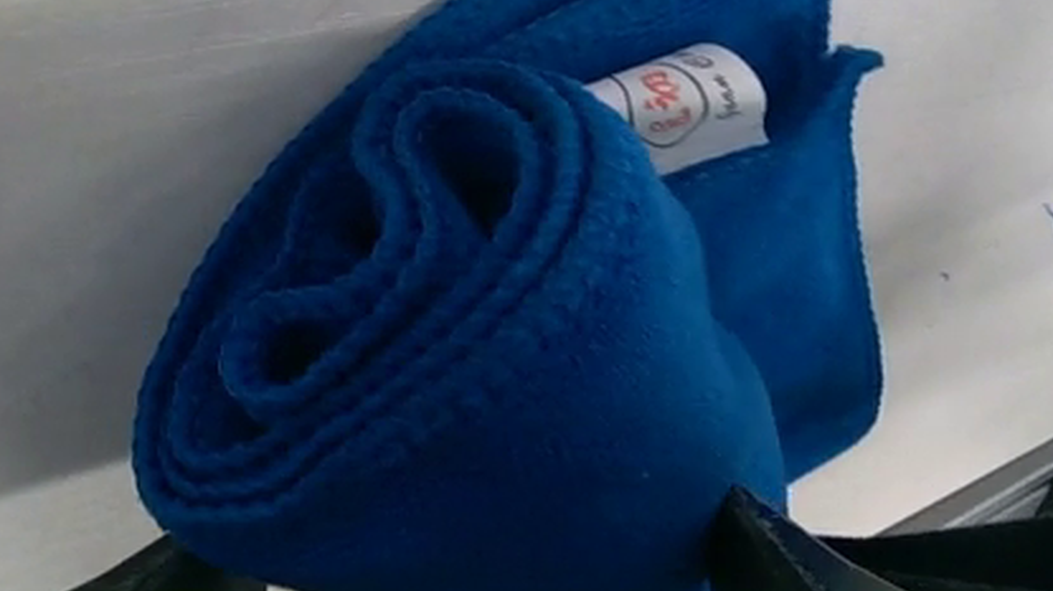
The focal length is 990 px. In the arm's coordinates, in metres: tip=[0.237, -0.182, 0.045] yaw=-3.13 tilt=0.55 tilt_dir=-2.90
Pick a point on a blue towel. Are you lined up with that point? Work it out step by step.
Blue towel: at (468, 376)
Spot straight below the gripper: (489, 496)
Offset right in the image ≈ -0.011 m
Offset up in the image ≈ 0.046 m
Image right, in the arm's axes = (cos(yaw), sin(yaw)) = (cos(-3.13), sin(-3.13)) = (-1.000, -0.012)
Image up, in the arm's axes = (-sin(yaw), cos(yaw)) = (0.012, -1.000)
Move = offset right × image right + offset up × image up = -0.011 × (-1.000, -0.012) + 0.046 × (0.012, -1.000) = (0.012, -0.046) m
New position = tip + move = (0.237, -0.182) + (0.012, -0.046) = (0.249, -0.228) m
Length of the move = √(0.012² + (-0.046)²) = 0.048 m
Lined up (within 0.02 m)? 0.048 ≥ 0.02, so no
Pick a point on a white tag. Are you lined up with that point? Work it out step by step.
White tag: at (693, 102)
Spot straight below the gripper: (489, 496)
Offset right in the image ≈ 0.041 m
Offset up in the image ≈ 0.049 m
Image right, in the arm's axes = (cos(yaw), sin(yaw)) = (cos(-3.13), sin(-3.13)) = (-1.000, -0.012)
Image up, in the arm's axes = (-sin(yaw), cos(yaw)) = (0.012, -1.000)
Move = offset right × image right + offset up × image up = 0.041 × (-1.000, -0.012) + 0.049 × (0.012, -1.000) = (-0.040, -0.049) m
New position = tip + move = (0.237, -0.182) + (-0.040, -0.049) = (0.197, -0.231) m
Length of the move = √((-0.040)² + (-0.049)²) = 0.063 m
Lined up (within 0.02 m)? 0.063 ≥ 0.02, so no
